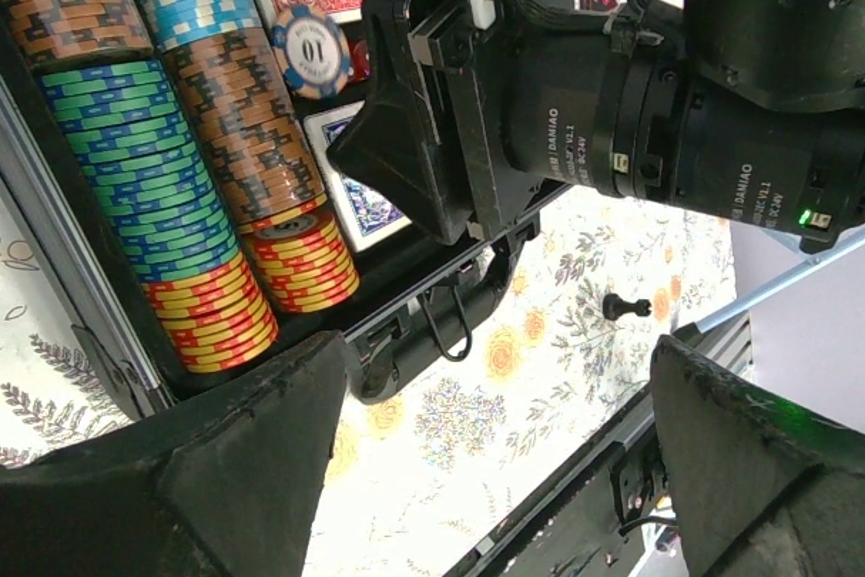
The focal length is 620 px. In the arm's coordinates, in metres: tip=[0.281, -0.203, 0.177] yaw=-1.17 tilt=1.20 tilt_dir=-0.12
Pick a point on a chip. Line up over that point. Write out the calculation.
Chip: at (308, 34)
Where the gripper would land: (239, 332)
Offset right in the picture ≈ 0.037 m
Offset up in the picture ≈ 0.130 m
Picture right, in the arm's axes = (cos(yaw), sin(yaw)) = (cos(-1.17), sin(-1.17)) = (0.390, -0.921)
Picture up, in the arm's axes = (-sin(yaw), cos(yaw)) = (0.921, 0.390)
Move = offset right × picture right + offset up × picture up = 0.037 × (0.390, -0.921) + 0.130 × (0.921, 0.390) = (0.134, 0.017) m
Target = tip + move = (0.281, -0.203) + (0.134, 0.017) = (0.415, -0.186) m
Distance to move = √(0.134² + 0.017²) = 0.135 m
Lined up to begin with (within 0.02 m)? 0.135 ≥ 0.02, so no
